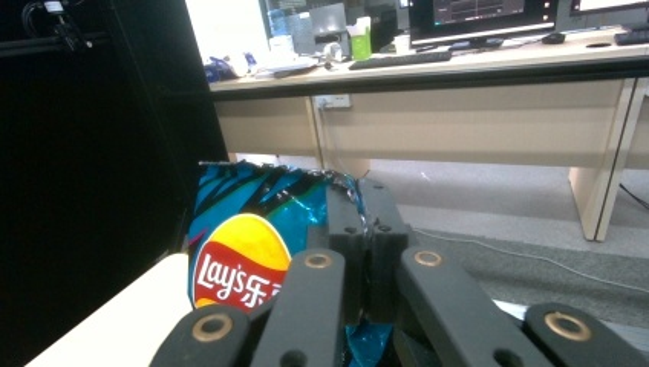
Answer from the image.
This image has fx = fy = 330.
Q1. If you measured straight from point 95,239 to the crumpled foil @ 306,199 with a ruler, what would you get?
A1. ~136.2cm

Q2. If you measured straight from point 346,112 to point 48,190 with a ruler, what would you get?
A2. ~115.2cm

Q3. If you measured straight from point 141,86 to point 103,37 with a ruler, what would you get?
A3. ~18.9cm

Q4. If you measured straight from point 84,315 to point 245,207 with a ruler, what would you get?
A4. ~141.4cm

